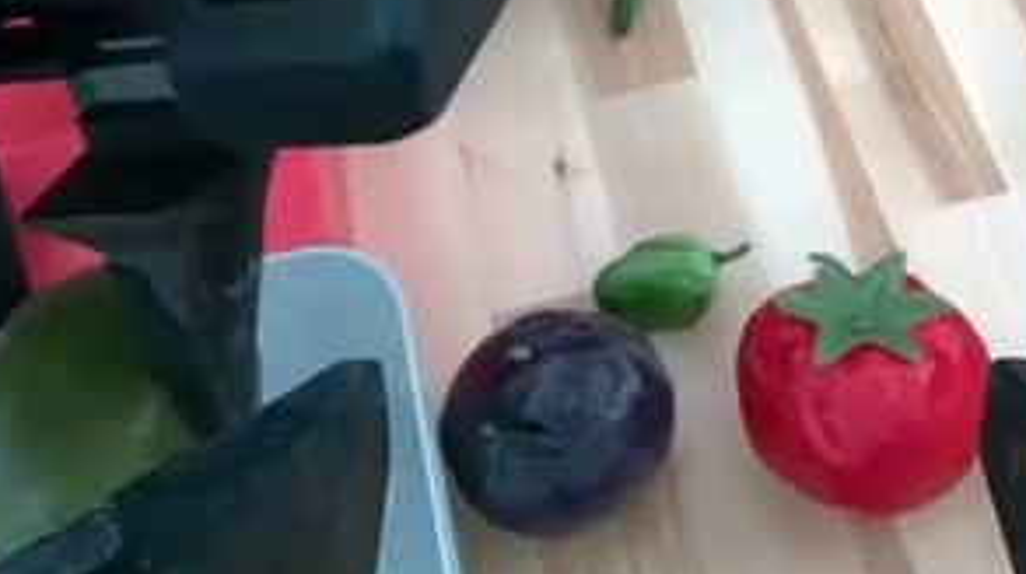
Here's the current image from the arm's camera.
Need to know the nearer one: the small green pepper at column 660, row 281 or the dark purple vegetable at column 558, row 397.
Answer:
The dark purple vegetable is in front.
